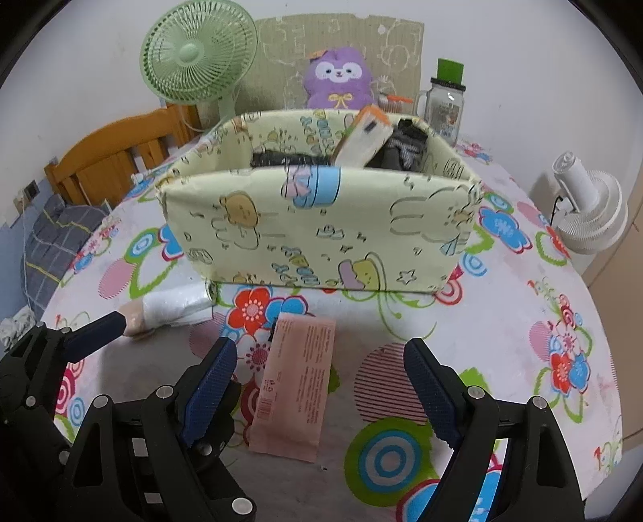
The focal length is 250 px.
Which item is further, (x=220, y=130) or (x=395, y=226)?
(x=220, y=130)

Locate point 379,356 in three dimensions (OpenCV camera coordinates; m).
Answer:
(0.039, 0.053, 0.152)

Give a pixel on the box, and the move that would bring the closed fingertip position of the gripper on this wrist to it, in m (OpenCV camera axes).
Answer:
(322,225), offset (0.000, -0.063, 0.003)

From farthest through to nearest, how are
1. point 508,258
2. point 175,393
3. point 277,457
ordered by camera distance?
point 508,258 → point 277,457 → point 175,393

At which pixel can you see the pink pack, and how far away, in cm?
[295,386], 13.3 cm

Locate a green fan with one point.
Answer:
[197,56]

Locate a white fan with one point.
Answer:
(591,209)

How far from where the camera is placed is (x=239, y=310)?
0.587ft

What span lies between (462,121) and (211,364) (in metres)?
0.69

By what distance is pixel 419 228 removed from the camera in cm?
13.0

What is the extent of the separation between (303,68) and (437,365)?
613 millimetres

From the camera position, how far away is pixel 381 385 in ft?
0.46

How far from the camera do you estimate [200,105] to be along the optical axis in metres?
0.49

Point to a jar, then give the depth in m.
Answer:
(444,105), 0.340 m

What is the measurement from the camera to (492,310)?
0.17m

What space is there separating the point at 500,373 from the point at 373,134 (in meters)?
0.19

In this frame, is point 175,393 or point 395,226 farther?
point 395,226

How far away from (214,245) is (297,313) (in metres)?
0.07

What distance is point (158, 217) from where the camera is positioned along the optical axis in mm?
269

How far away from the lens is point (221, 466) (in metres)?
0.07

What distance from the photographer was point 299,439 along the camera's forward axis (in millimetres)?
117

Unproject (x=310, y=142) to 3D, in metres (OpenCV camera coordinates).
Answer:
(-0.010, -0.137, 0.230)

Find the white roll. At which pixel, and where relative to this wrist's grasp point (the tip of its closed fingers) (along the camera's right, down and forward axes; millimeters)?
(173, 307), offset (-112, -12, 34)
